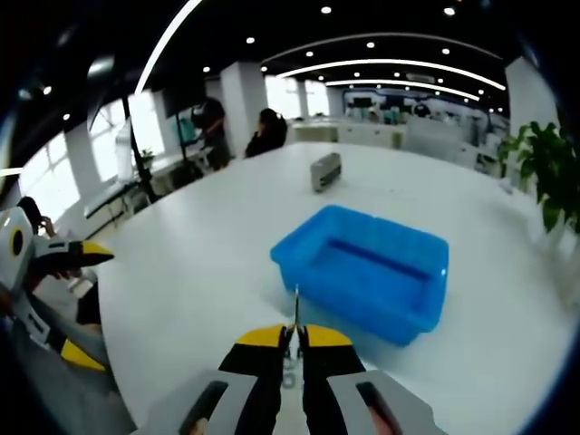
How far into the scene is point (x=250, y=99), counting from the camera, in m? Around 3.262 m.
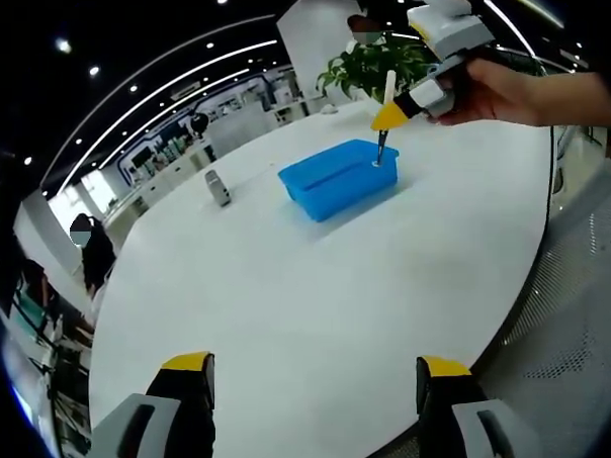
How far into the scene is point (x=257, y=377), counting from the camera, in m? Around 0.160 m.
